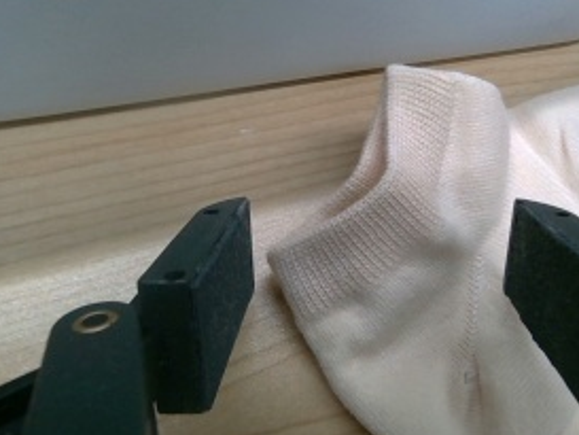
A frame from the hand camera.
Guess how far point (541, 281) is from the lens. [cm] 8.1
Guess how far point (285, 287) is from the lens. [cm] 11.0
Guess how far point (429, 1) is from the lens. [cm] 13.4
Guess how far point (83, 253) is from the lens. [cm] 11.7
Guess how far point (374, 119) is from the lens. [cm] 11.4
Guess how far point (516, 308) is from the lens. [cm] 9.0
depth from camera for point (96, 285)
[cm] 11.4
